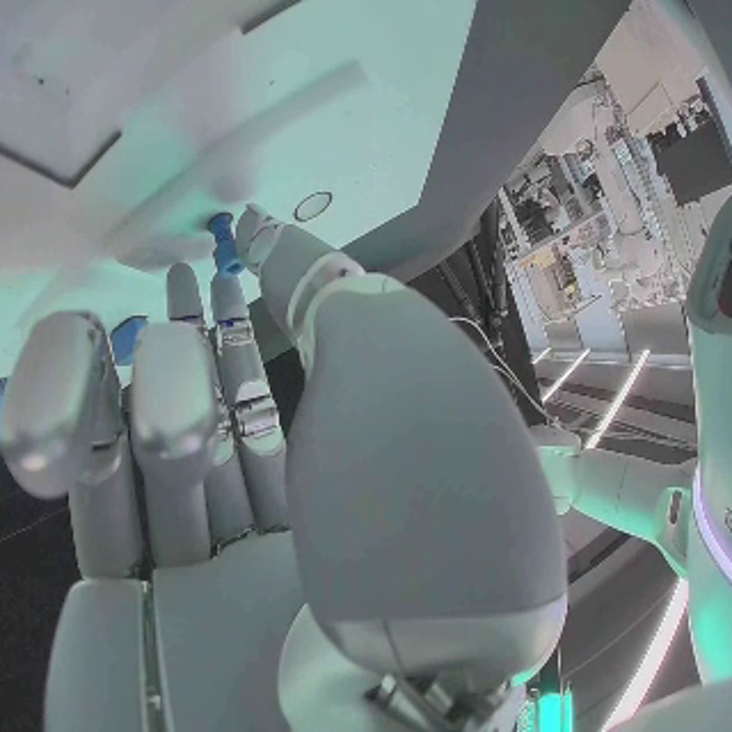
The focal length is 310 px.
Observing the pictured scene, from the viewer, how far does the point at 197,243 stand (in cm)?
12.1

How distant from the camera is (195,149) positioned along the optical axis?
0.08 metres

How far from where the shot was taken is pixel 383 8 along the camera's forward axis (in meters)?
0.07

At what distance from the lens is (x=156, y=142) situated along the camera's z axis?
6.5 cm

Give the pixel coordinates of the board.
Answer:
[117, 8]

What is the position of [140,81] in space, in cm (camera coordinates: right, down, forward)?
(-4.1, -4.4, 3.8)

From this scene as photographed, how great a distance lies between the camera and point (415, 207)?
24.9 cm

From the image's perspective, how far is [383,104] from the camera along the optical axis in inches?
4.32

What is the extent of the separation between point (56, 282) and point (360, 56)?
0.13 meters

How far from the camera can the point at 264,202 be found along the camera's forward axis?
122 mm

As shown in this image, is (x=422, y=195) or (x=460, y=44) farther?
(x=422, y=195)

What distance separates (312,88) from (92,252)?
9.5 centimetres

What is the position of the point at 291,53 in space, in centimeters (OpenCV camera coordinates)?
(-1.8, -7.0, 6.7)

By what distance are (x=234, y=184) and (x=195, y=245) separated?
36mm

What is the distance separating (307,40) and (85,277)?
112 millimetres

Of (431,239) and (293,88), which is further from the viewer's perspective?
(431,239)

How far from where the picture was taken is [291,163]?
0.11m

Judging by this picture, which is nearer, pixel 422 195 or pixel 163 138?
pixel 163 138
